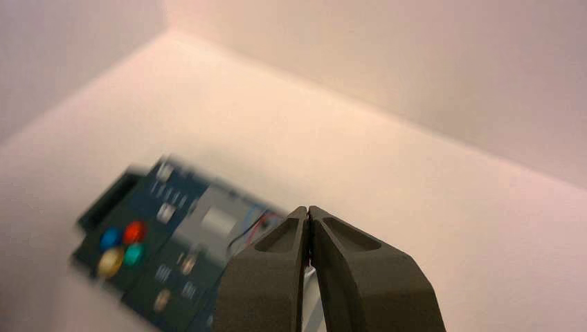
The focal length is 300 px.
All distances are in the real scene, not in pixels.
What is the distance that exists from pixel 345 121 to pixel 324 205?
0.218m

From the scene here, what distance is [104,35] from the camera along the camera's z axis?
2.399 ft

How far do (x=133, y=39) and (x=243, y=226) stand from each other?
674 millimetres

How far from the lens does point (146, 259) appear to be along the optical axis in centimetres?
41.6

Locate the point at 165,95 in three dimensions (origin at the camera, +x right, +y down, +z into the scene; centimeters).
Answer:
(-30.5, -18.0, 72.7)

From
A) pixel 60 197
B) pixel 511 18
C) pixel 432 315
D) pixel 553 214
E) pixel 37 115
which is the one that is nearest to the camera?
pixel 432 315

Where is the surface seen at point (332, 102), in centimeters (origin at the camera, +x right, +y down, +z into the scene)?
(10.3, -15.4, 69.8)

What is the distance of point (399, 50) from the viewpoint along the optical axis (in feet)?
1.813

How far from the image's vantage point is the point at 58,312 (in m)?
0.459

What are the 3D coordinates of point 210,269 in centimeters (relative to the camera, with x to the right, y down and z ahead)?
(-10.9, 14.2, 40.7)

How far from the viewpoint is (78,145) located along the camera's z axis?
0.643 metres

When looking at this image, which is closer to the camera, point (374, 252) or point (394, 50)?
point (374, 252)

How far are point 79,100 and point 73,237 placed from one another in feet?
1.240

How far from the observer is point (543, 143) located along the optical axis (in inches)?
21.14

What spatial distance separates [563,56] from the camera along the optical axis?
0.432m

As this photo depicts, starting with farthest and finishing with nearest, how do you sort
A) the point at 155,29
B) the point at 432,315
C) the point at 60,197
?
the point at 155,29 > the point at 60,197 > the point at 432,315

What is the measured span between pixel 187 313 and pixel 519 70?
24.41 inches

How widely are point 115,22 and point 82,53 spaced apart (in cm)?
11.4

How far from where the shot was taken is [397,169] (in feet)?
1.935

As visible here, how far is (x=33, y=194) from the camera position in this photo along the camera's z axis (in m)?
0.578

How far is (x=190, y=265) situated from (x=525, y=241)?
1.812ft

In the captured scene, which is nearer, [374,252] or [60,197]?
[374,252]

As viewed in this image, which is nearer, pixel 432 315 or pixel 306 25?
pixel 432 315
